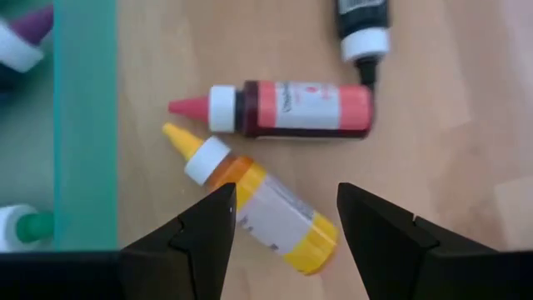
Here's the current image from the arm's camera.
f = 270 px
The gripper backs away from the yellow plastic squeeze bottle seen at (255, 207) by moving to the right.
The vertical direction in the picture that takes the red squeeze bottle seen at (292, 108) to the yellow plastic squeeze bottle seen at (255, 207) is down.
